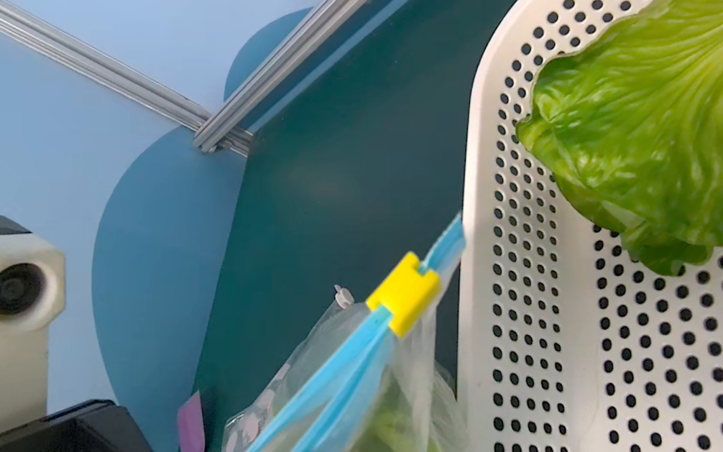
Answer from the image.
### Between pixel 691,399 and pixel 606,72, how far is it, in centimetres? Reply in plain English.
Measured point to point, pixel 606,72 and pixel 691,399 are 16.1 centimetres apart.

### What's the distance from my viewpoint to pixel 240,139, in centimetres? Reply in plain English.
The range from the camera to pixel 240,139 is 91.8 centimetres.

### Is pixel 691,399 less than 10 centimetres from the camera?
no

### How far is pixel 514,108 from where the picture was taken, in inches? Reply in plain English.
Measured from the camera, pixel 514,108 is 13.4 inches away.

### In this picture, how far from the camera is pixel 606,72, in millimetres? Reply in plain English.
The estimated depth of pixel 606,72 from the camera is 229 millimetres.

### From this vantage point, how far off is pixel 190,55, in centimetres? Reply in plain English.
In camera coordinates, pixel 190,55 has a depth of 79.1 centimetres.

